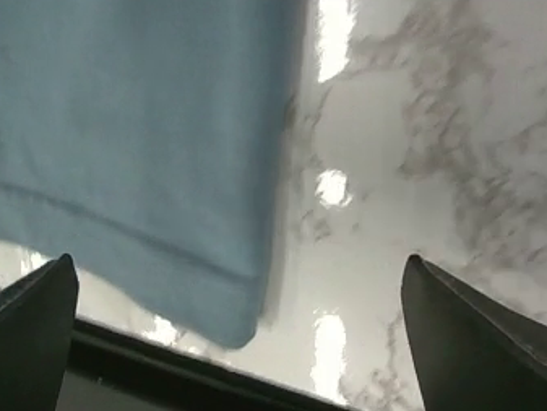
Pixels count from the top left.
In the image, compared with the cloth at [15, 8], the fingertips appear lower.
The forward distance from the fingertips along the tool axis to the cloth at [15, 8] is 9.1 centimeters.
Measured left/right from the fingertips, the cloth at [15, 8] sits 7.0 centimeters to the left.
